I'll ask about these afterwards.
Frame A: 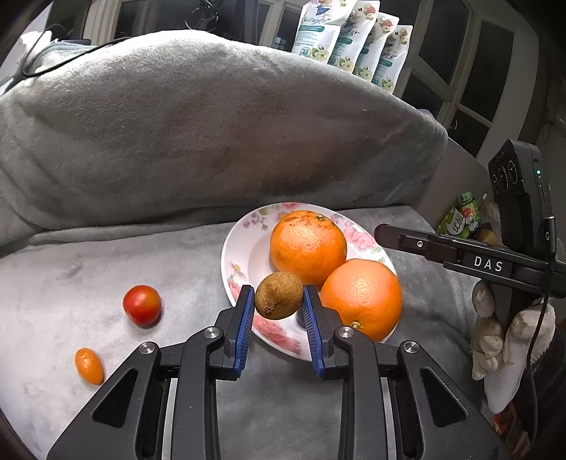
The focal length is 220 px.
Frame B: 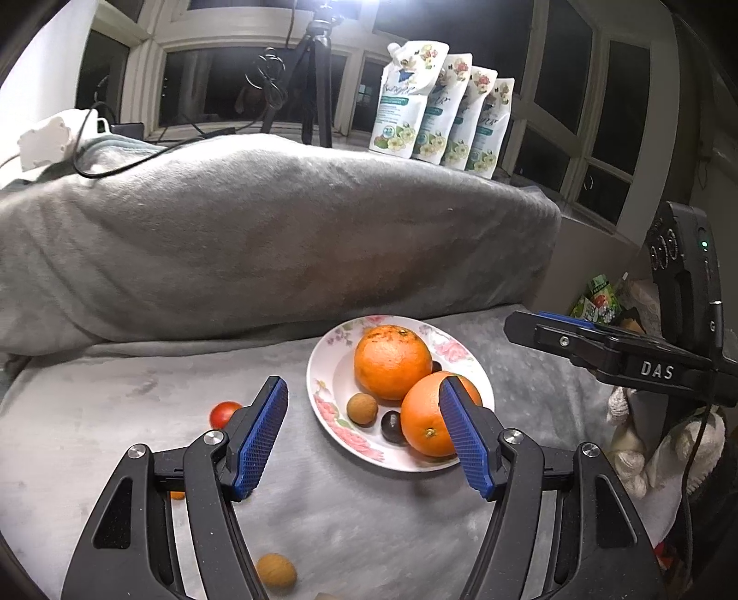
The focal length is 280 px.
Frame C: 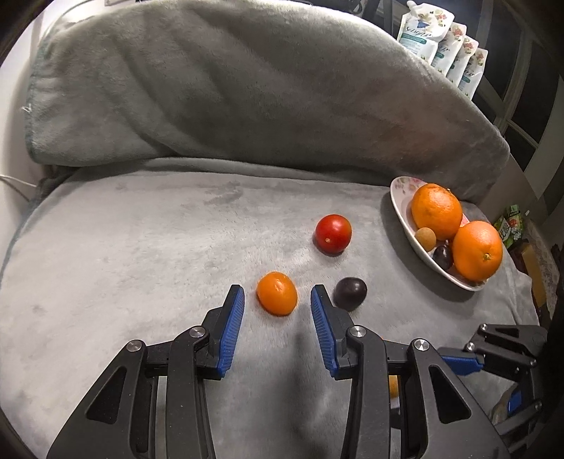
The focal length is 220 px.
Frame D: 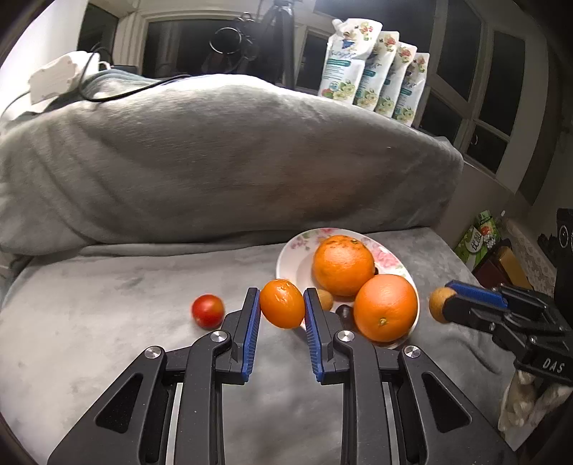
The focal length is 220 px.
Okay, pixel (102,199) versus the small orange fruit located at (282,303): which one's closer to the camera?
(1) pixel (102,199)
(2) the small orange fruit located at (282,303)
2
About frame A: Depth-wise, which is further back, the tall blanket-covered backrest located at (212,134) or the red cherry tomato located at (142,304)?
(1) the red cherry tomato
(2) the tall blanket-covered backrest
2
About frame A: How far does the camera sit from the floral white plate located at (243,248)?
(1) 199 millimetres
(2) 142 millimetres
1
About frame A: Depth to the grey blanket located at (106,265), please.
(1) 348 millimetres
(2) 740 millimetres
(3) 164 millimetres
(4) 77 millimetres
3
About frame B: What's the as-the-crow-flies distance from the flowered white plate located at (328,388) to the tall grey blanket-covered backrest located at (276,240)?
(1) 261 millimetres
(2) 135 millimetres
2
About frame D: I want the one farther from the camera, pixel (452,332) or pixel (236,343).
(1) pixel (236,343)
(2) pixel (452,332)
2
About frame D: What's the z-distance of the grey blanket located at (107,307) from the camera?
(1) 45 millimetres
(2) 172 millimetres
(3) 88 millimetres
2
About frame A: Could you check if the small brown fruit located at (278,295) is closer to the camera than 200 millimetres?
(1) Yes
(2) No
1
